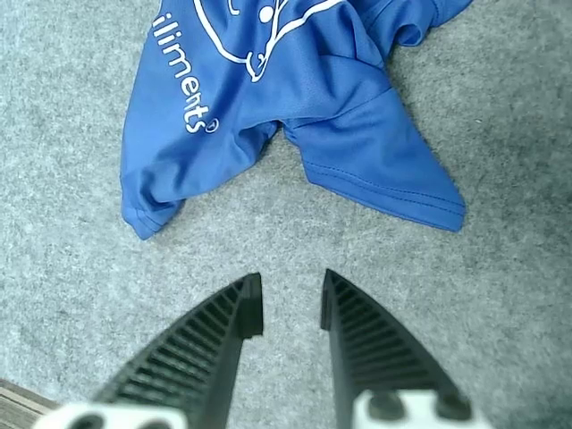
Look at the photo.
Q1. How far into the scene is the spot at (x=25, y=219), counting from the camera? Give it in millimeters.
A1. I'd estimate 359 millimeters.

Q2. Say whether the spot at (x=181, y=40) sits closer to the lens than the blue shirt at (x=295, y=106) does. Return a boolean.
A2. false

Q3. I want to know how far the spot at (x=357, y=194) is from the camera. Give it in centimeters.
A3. About 27.2 centimeters from the camera.

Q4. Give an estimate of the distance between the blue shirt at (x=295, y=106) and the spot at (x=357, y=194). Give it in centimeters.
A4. Around 7.5 centimeters, point to point.

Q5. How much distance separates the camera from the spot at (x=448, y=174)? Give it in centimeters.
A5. About 26.0 centimeters.

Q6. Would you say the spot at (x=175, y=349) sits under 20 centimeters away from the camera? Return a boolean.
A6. true

